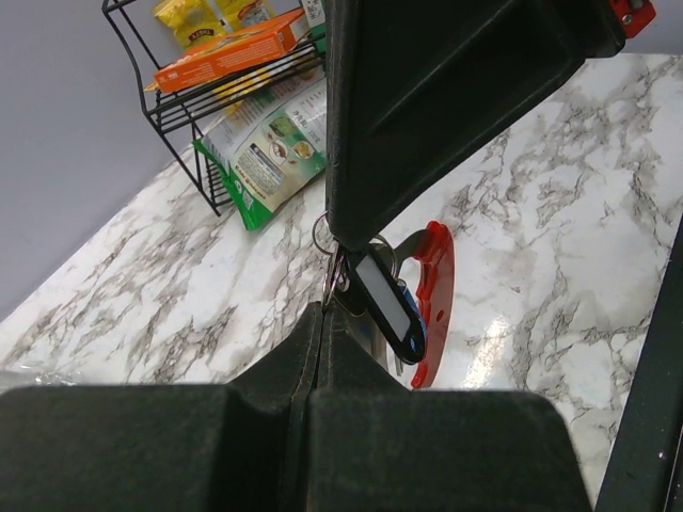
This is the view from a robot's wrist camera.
### what is distance of the dark key at (382,305) to the camera
Report lengths in centimeters. Roughly is fine. Just the number.
16

### which is deeper the curved red tag at (432,284) or the spot at pixel (356,209)
curved red tag at (432,284)

### Using depth, how far is the dark key at (382,305) from the curved red tag at (432,284)? Report lengths in centimeters. Roughly is fine. Just the number.
6

### The spot at pixel (82,456) and the spot at pixel (450,169): how much farther off is the second one? Report lengths in centimeters. Roughly is fine. Just the number.
9

